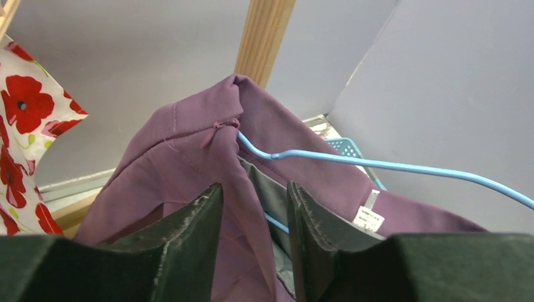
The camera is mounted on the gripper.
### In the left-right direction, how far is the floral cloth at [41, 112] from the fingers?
left 27.3 cm

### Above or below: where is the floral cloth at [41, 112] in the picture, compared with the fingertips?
above

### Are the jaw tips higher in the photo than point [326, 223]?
yes

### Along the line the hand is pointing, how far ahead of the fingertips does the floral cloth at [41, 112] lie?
17.4 cm

